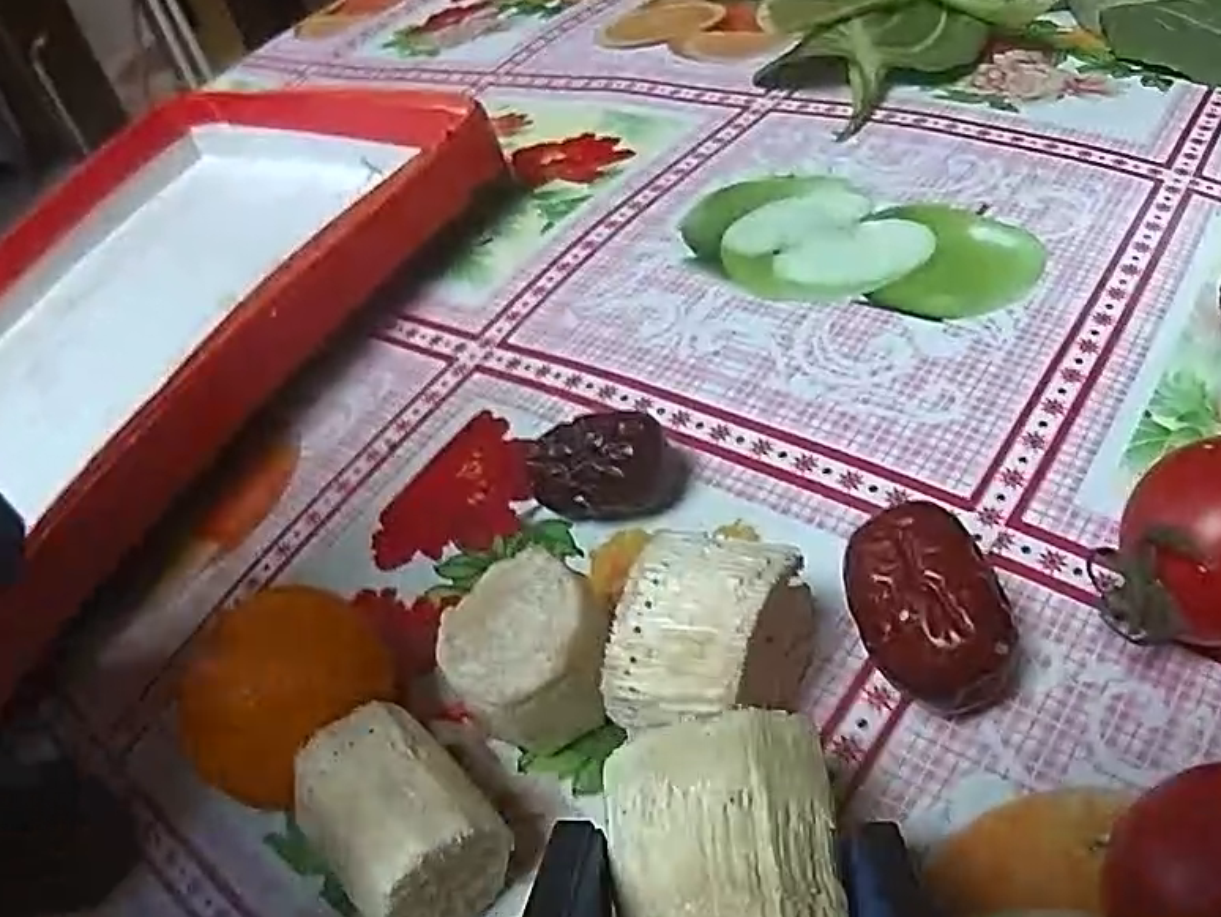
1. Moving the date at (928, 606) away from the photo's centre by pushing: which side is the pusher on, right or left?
left
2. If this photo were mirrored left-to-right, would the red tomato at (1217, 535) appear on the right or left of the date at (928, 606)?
left
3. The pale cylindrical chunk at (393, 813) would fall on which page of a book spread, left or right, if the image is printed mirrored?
right
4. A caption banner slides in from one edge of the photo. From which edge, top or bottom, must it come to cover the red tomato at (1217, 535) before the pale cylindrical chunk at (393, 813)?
top
